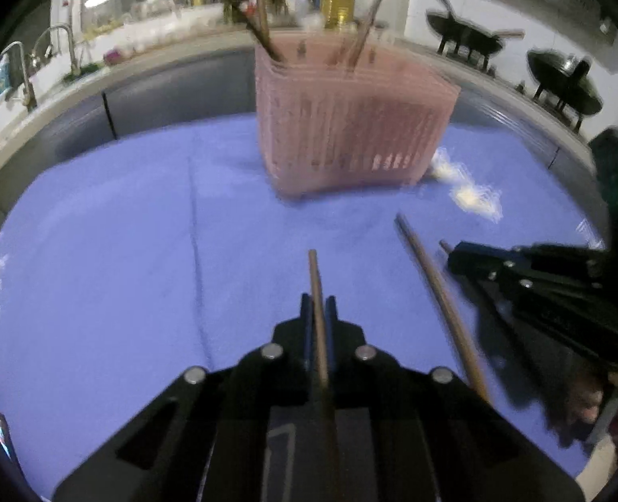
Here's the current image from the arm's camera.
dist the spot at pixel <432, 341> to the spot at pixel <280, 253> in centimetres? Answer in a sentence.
Taking depth into account, the spot at pixel <432, 341> and the spot at pixel <280, 253> are 11.6 cm apart.

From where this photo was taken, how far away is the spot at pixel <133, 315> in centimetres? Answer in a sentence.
The spot at pixel <133, 315> is at a depth of 12.6 cm.

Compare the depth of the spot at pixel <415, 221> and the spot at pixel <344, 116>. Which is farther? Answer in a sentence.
Between the spot at pixel <415, 221> and the spot at pixel <344, 116>, the one lying at greater depth is the spot at pixel <415, 221>.

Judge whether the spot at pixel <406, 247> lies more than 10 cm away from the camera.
Yes

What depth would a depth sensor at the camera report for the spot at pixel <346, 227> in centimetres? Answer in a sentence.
Seen from the camera, the spot at pixel <346, 227> lies at a depth of 18.5 cm.

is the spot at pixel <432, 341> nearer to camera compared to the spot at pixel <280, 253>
Yes

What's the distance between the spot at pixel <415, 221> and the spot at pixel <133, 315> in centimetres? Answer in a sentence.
The distance of the spot at pixel <415, 221> from the spot at pixel <133, 315> is about 22.7 cm.

